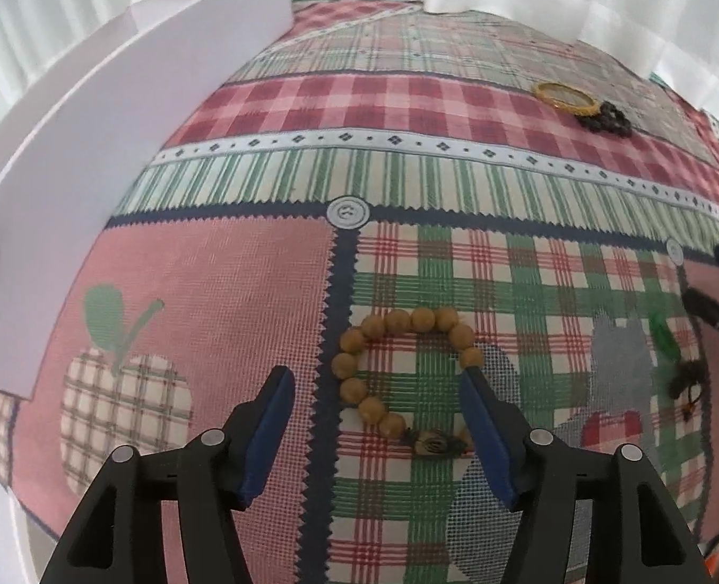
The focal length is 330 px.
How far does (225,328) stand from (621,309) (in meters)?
0.217

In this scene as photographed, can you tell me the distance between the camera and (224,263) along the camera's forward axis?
16.6 centimetres

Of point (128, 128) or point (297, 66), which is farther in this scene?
point (297, 66)

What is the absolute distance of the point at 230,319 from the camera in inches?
6.00

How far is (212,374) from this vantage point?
14.1 centimetres

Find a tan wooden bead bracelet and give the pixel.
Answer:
[377, 362]

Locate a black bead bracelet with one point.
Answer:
(605, 118)

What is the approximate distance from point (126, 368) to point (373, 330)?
0.445 ft

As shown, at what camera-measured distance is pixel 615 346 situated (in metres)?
0.137

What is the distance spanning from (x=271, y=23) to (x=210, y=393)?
0.374m

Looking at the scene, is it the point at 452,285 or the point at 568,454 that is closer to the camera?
the point at 568,454

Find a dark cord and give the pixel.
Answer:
(686, 376)

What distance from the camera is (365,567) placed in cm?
9.9

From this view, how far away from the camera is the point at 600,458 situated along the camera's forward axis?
0.063 metres

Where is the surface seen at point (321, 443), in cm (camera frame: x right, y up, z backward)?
(-1.7, -6.4, -12.7)

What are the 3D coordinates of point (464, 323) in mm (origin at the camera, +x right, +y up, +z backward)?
(49, -15, -147)

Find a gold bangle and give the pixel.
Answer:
(562, 96)

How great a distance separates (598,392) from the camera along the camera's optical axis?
128 millimetres

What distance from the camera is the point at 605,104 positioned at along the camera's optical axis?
0.213m

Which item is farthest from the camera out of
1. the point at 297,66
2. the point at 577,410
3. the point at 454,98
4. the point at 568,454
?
the point at 297,66

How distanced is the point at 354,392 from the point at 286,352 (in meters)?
0.037
